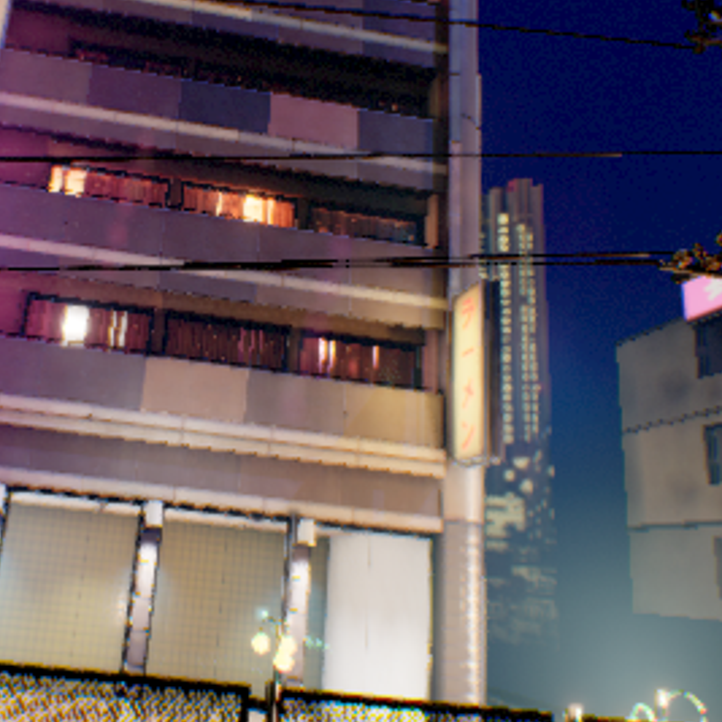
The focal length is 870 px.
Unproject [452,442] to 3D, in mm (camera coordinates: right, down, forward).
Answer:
(1626, 1484, 17585)

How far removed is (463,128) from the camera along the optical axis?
20.2 m

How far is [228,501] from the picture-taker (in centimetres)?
1668

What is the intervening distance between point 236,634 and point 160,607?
6.93 ft

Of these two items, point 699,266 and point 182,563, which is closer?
point 699,266

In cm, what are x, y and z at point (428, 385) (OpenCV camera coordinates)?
(133, 45, 1964)

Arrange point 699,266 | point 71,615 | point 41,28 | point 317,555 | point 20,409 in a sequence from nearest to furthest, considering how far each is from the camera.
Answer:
point 699,266
point 20,409
point 41,28
point 71,615
point 317,555

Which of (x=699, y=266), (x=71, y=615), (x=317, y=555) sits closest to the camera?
(x=699, y=266)

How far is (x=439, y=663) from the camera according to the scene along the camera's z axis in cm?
1736

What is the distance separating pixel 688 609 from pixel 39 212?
21.0 metres

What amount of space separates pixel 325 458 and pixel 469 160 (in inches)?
303

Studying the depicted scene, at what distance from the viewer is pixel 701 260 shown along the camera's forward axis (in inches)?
340

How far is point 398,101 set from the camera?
2141 cm

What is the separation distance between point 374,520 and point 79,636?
31.4 ft

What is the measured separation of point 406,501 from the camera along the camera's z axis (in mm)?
17828

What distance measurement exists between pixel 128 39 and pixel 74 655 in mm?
15434

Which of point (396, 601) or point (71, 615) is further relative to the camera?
point (71, 615)

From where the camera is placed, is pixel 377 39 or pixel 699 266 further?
pixel 377 39

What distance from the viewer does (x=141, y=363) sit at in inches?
648

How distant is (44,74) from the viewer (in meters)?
17.1

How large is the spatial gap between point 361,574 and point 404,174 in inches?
380

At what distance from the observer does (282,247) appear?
706 inches

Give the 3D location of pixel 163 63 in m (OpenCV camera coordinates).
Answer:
(-4.77, -7.19, 19.79)
